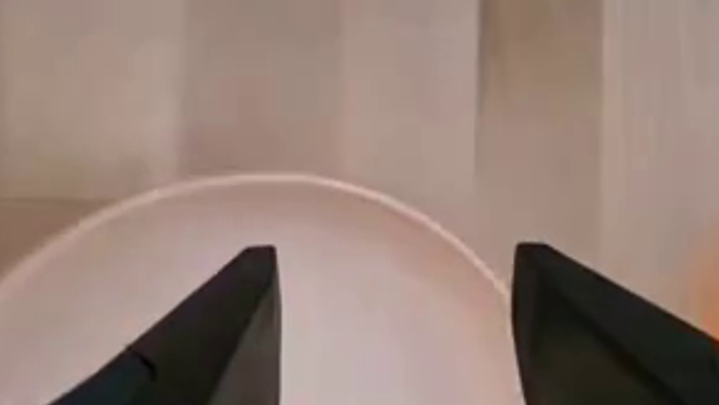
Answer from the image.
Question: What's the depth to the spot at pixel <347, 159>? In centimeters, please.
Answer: 23.2 cm

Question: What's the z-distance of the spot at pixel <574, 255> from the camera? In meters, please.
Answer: 0.262 m

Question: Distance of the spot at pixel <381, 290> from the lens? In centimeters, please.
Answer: 23.6 cm

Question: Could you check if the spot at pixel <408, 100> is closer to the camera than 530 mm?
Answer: yes

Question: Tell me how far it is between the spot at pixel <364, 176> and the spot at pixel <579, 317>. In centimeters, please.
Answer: 15.1 cm

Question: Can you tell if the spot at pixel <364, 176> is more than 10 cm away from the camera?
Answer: yes

